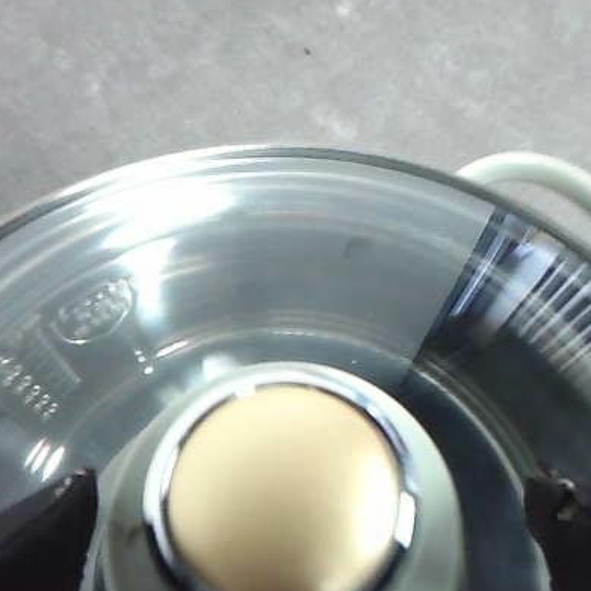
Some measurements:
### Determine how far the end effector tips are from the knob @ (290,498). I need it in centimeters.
1.3 centimeters

